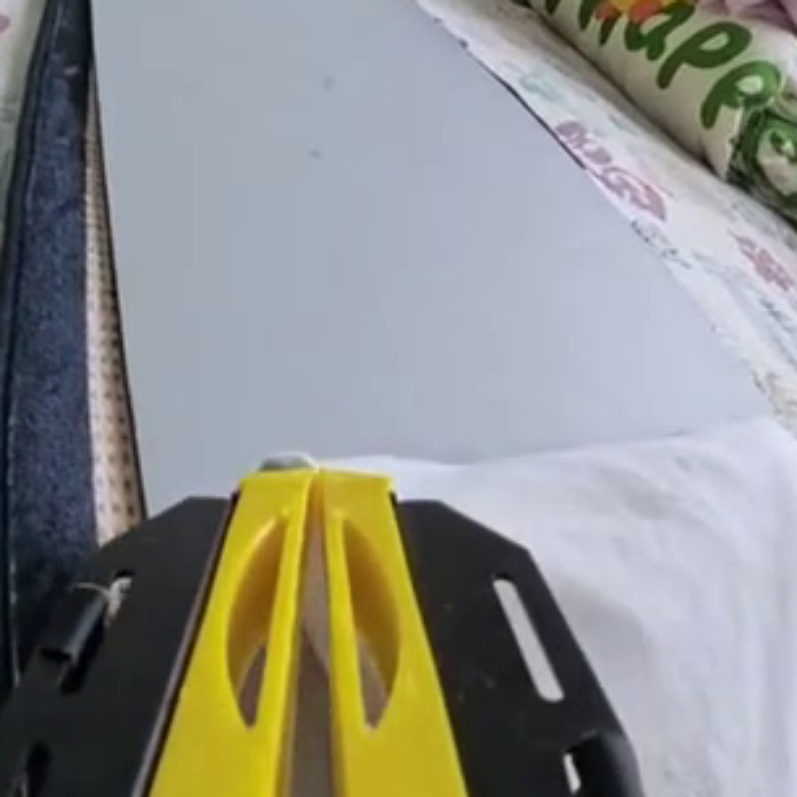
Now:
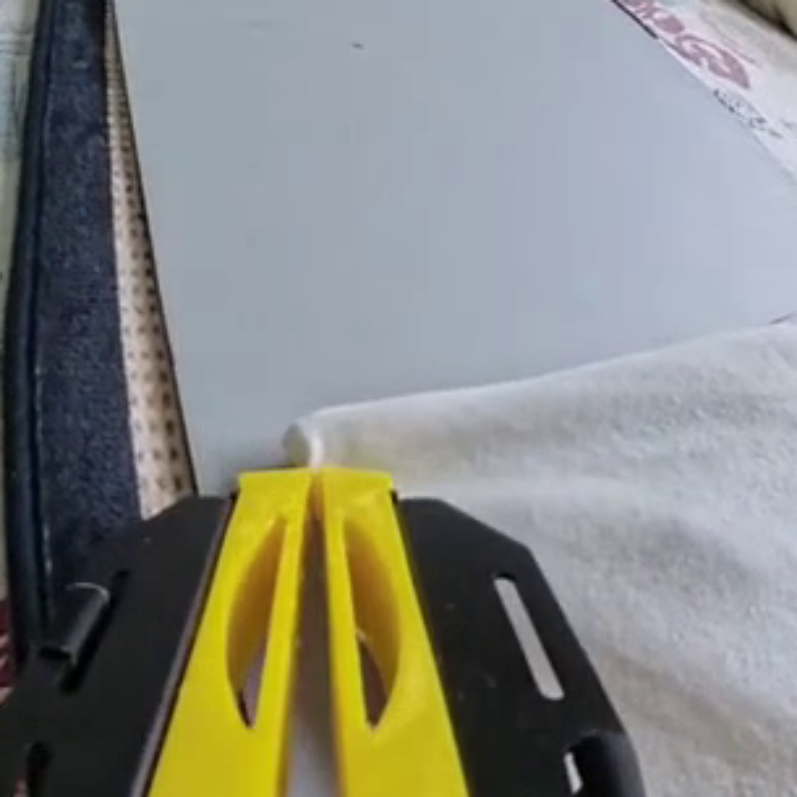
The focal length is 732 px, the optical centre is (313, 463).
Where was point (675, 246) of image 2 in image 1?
[584, 363]
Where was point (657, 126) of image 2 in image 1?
[577, 252]
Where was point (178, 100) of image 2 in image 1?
[151, 188]
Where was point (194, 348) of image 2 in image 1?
[154, 418]
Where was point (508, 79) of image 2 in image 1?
[446, 199]
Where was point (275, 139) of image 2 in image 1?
[235, 235]
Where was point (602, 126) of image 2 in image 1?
[527, 249]
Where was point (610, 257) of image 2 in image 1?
[525, 369]
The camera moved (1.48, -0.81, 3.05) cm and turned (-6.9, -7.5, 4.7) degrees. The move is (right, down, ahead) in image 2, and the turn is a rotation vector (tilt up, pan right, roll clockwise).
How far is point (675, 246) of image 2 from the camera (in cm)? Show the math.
In image 1: (584, 363)
Lens distortion: too large to triangulate
Depth ~ 38.6 cm
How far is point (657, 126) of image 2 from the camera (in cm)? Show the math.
In image 1: (577, 252)
Lens distortion: too large to triangulate
Depth ~ 48.1 cm
